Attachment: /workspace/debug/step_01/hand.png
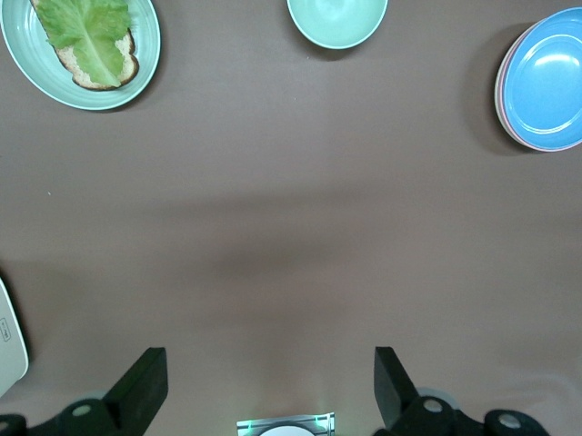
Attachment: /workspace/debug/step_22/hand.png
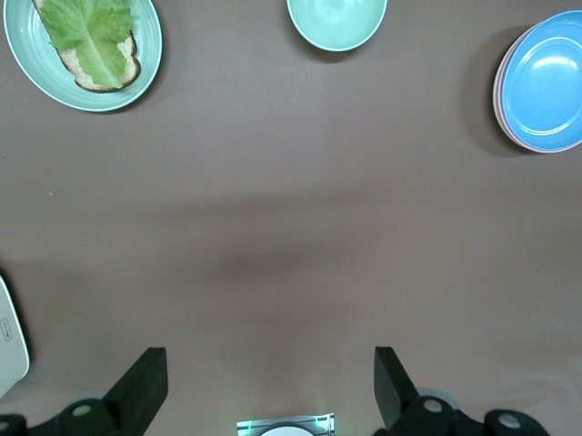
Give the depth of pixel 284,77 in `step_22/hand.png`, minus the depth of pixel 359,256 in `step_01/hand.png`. -3.2 inches
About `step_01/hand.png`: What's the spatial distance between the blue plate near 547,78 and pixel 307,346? 23.5 inches
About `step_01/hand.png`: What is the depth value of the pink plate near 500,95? 21.1 inches
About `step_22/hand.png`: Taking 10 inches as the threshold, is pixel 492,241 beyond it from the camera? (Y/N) Y
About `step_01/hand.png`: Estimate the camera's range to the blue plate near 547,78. 21.5 inches
